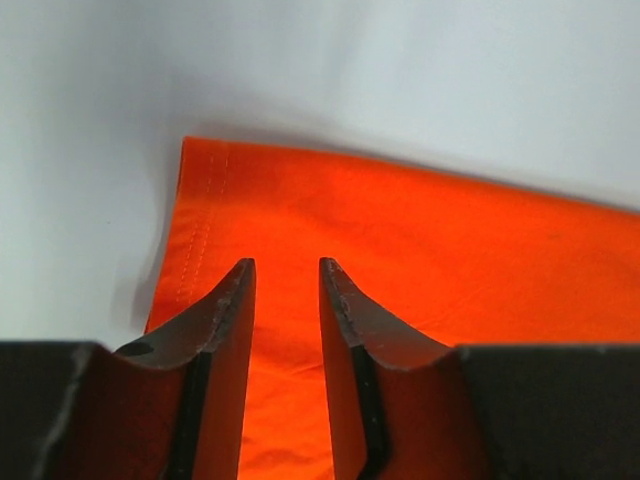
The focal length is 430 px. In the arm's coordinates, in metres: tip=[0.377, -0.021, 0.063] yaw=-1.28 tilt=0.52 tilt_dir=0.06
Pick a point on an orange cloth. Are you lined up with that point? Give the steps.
Orange cloth: pixel (471, 259)
Going straight down, the gripper lands at: (269, 210)
Gap right in the picture: about 0.104 m
Gap up in the picture: about -0.033 m
Picture right, in the arm's axes = (cos(yaw), sin(yaw)) = (cos(-1.28), sin(-1.28)) = (0.287, -0.958)
Picture up, in the arm's axes = (-sin(yaw), cos(yaw)) = (0.958, 0.287)
Move = gap right * picture right + gap up * picture up = 0.104 * (0.287, -0.958) + (-0.033) * (0.958, 0.287) = (-0.002, -0.109) m
New position = tip + move = (0.377, -0.021) + (-0.002, -0.109) = (0.375, -0.130) m
Length of the move = sqrt((-0.002)^2 + (-0.109)^2) = 0.109 m
Lined up (within 0.02 m)? 0.109 >= 0.02, so no
